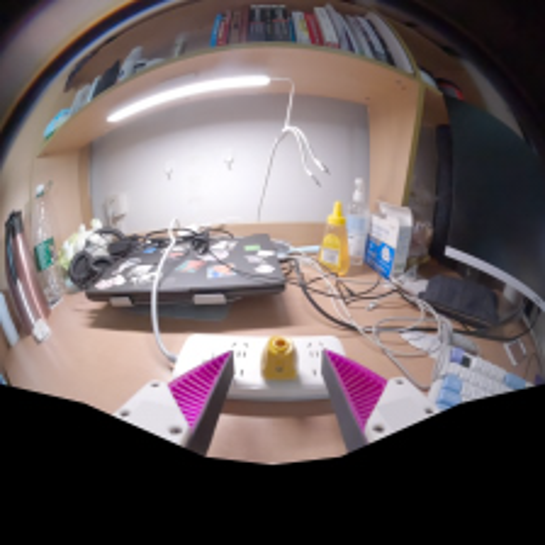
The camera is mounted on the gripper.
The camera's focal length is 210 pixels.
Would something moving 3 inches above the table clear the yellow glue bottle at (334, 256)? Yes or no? no
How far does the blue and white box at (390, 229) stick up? 5.6 inches
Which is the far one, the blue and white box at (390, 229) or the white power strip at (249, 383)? the blue and white box
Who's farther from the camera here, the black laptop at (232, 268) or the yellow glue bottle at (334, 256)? the yellow glue bottle
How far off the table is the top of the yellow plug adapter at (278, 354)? 3.0 inches
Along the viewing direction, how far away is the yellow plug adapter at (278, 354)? 6.3 inches
